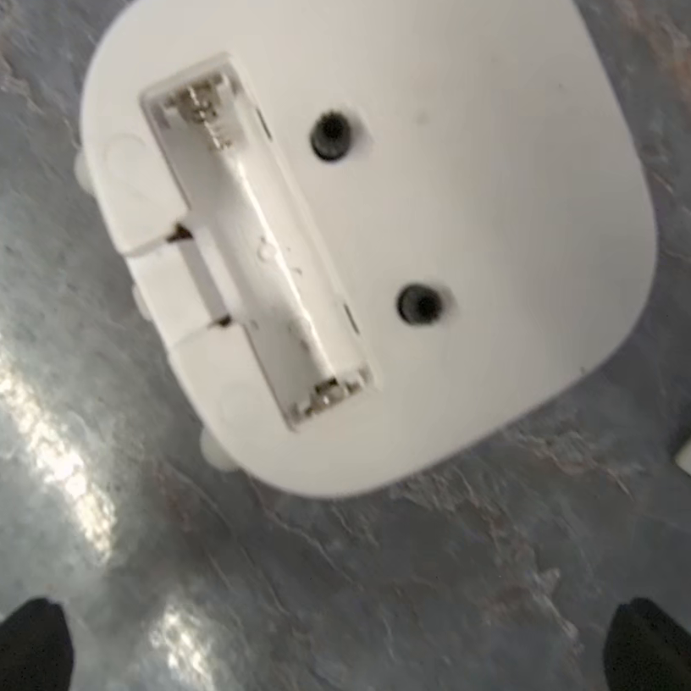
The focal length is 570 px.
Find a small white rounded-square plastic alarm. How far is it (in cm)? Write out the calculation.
Position in the image: (482, 196)
Opposite edges: (138, 297), (606, 73)
Size in the image = sqrt((606 - 138)^2 + (297 - 73)^2) = 519 px
Real size ≈ 8.8 cm
Distance = focal length * real size / size in the image = 570 * 8.8 / 519 = 9.7 cm
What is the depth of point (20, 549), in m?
0.128
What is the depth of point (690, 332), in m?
0.143
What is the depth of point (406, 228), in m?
0.096
